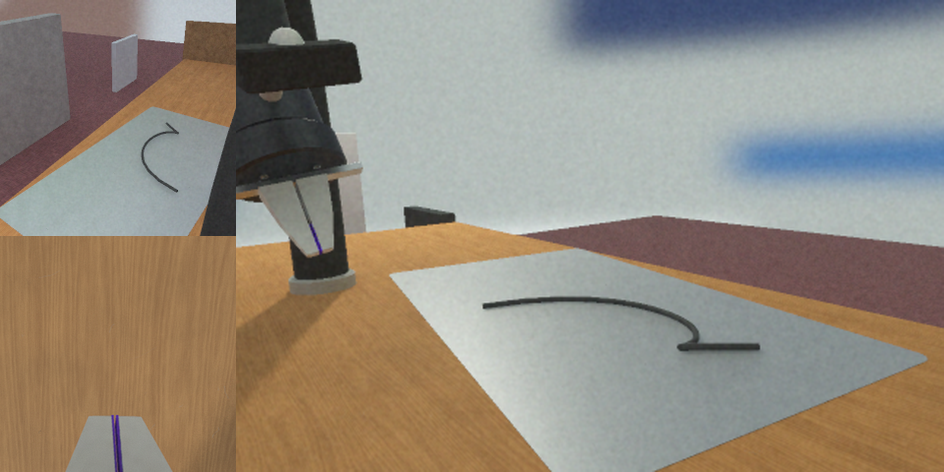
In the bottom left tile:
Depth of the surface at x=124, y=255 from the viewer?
8.8 inches.
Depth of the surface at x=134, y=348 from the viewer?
9.4 inches.
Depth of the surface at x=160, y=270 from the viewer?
8.9 inches.
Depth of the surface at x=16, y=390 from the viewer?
9.9 inches.
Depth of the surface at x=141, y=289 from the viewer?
9.0 inches.
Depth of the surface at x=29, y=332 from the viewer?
9.5 inches.
